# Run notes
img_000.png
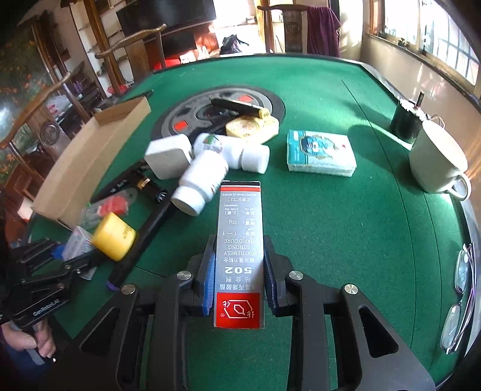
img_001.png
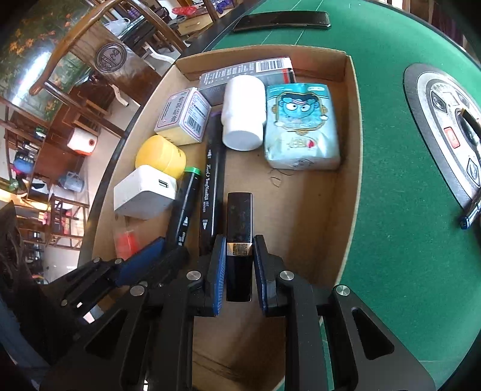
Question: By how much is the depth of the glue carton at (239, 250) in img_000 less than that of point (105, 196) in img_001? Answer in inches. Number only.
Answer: 2.2

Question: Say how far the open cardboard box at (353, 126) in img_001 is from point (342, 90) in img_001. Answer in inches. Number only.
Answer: 2.6

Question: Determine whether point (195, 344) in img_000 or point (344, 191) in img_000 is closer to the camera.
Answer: point (195, 344) in img_000

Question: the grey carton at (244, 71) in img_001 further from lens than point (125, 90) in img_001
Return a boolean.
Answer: false

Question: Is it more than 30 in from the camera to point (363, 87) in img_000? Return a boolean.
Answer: false

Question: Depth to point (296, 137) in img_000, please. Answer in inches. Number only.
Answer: 7.7

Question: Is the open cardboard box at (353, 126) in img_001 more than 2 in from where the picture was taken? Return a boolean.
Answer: true

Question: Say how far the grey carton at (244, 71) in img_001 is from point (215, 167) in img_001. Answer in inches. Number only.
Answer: 3.7

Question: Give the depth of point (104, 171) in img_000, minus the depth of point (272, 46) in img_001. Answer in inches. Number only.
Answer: 4.7

